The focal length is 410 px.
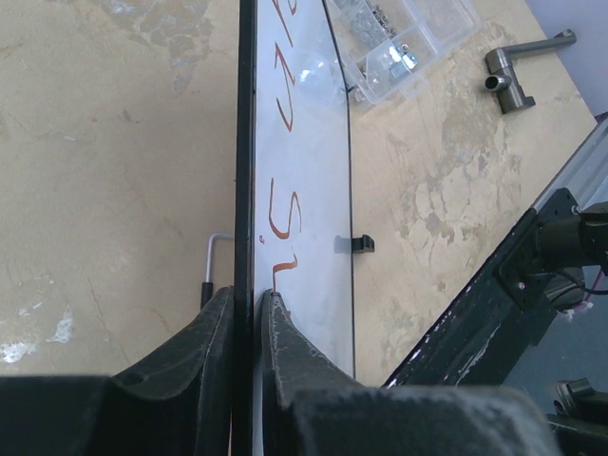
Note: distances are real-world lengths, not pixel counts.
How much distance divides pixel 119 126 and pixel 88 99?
0.03m

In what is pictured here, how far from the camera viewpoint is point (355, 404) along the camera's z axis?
33mm

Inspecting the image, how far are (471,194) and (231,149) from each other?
0.33 meters

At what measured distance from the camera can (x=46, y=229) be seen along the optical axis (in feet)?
1.03

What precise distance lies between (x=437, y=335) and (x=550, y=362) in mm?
194

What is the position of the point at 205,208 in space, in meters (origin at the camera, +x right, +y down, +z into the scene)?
(-0.093, -0.018, 0.378)

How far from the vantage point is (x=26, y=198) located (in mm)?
310

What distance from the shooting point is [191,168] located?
1.237 ft

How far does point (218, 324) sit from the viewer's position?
0.341 ft

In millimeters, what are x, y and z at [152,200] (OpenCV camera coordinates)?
(-136, -24, 356)

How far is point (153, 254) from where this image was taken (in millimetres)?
349

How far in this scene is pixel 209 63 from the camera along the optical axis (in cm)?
40.3

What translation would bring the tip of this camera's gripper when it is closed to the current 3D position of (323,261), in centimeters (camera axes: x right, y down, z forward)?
(3.1, -0.5, 10.4)

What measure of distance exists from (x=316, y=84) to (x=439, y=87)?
0.35m

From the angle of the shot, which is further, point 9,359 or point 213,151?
point 213,151

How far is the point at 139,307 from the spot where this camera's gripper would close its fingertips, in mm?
230

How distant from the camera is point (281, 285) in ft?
0.54

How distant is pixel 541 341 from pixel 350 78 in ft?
1.38

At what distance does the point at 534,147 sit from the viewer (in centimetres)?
62.1

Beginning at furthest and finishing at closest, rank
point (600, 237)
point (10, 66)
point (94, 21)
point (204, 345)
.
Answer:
point (600, 237) > point (94, 21) > point (10, 66) > point (204, 345)

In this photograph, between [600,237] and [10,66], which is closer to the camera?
[10,66]

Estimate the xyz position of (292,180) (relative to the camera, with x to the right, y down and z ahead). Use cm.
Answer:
(-0.6, -2.2, 19.2)

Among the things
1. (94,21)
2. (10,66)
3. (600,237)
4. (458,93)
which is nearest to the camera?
(10,66)

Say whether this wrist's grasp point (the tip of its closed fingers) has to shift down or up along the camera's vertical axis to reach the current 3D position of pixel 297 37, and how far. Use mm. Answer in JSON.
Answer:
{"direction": "up", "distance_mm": 126}

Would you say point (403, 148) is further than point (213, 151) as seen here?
Yes

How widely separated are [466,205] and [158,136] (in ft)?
1.27

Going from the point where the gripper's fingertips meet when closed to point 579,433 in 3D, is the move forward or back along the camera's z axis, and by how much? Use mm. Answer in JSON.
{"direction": "forward", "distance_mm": 28}
